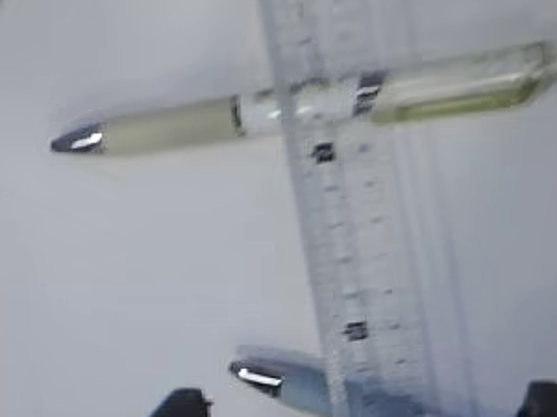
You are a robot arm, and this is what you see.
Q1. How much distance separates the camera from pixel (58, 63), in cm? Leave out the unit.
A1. 26.4

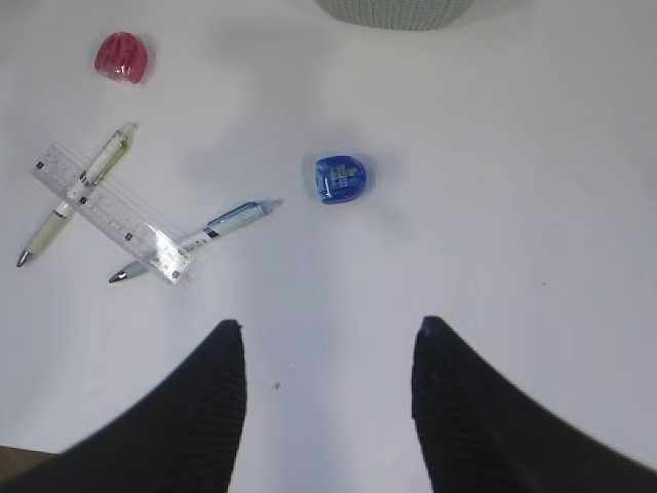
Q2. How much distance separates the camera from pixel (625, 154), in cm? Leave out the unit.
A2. 40.3

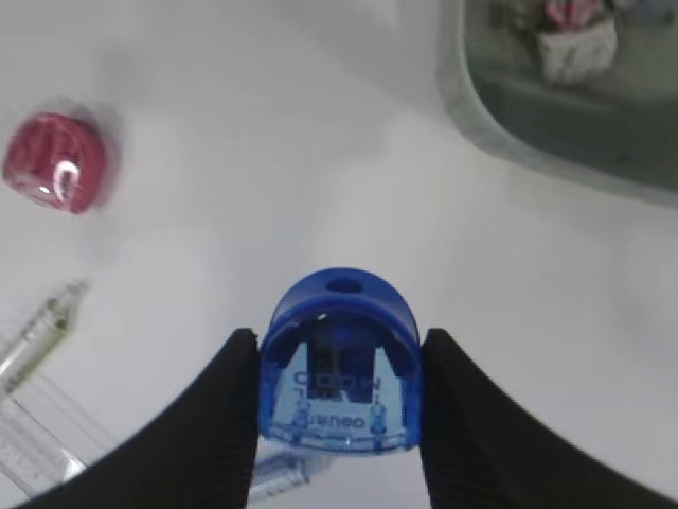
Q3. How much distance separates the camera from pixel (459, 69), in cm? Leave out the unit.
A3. 23.8

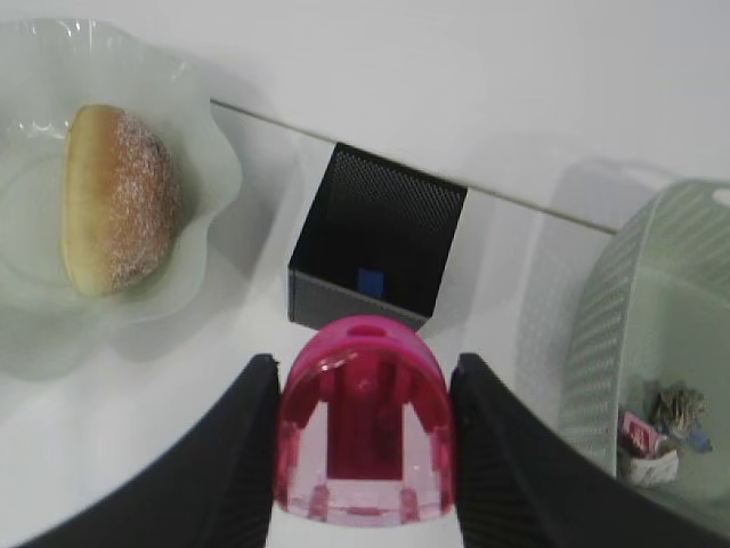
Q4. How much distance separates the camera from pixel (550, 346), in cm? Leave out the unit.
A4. 37.4

